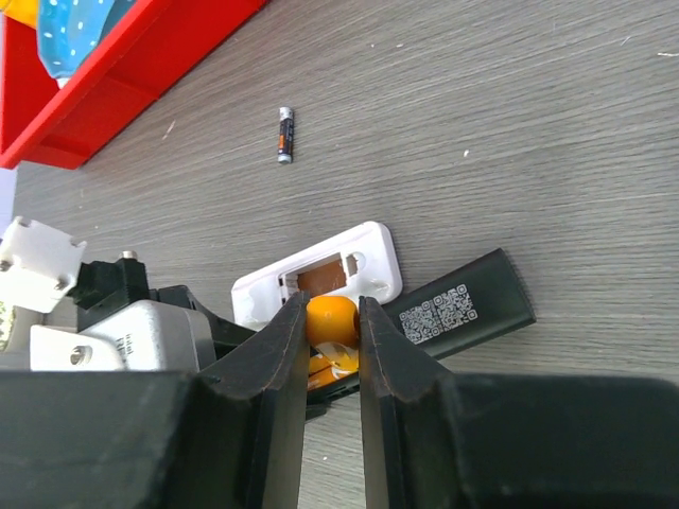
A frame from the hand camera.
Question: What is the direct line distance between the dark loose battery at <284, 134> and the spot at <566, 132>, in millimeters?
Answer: 184 mm

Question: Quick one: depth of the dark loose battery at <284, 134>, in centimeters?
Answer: Roughly 30.4 cm from the viewpoint.

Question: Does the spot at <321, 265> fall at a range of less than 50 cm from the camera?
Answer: Yes

